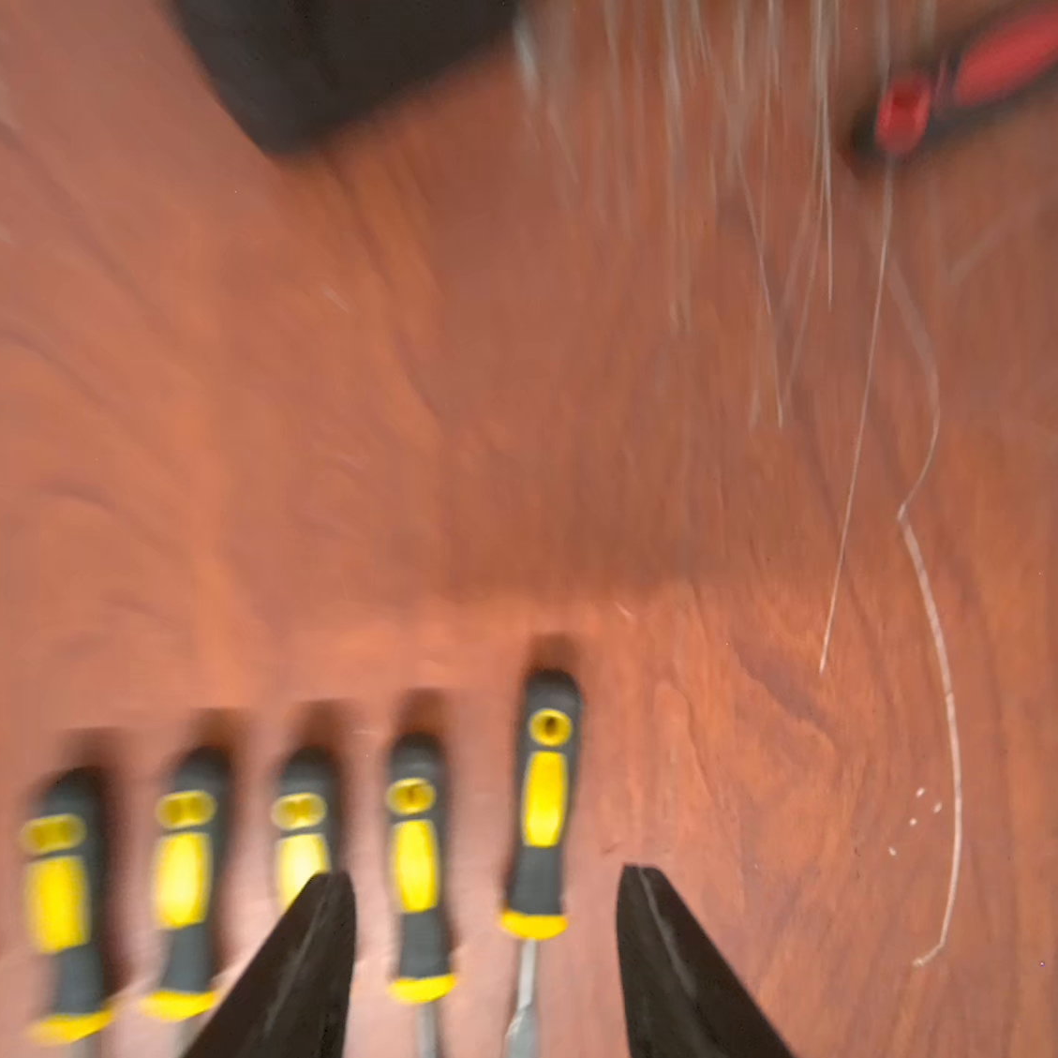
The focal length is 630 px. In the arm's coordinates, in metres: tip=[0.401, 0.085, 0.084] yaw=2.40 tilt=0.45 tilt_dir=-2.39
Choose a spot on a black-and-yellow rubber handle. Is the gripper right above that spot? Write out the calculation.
Black-and-yellow rubber handle: at (548, 739)
Going straight down, the gripper lands at: (490, 757)
Offset right in the picture ≈ 0.014 m
Offset up in the picture ≈ 0.009 m
Picture right, in the arm's axes = (cos(yaw), sin(yaw)) = (cos(2.40), sin(2.40)) = (-0.737, 0.675)
Picture up, in the arm's axes = (-sin(yaw), cos(yaw)) = (-0.675, -0.737)
Move = offset right × picture right + offset up × picture up = 0.014 × (-0.737, 0.675) + 0.009 × (-0.675, -0.737) = (-0.016, 0.003) m
Target = tip + move = (0.401, 0.085) + (-0.016, 0.003) = (0.385, 0.088) m
Distance to move = √((-0.016)² + 0.003²) = 0.016 m
Lined up (within 0.02 m)? 0.016 < 0.02, so yes
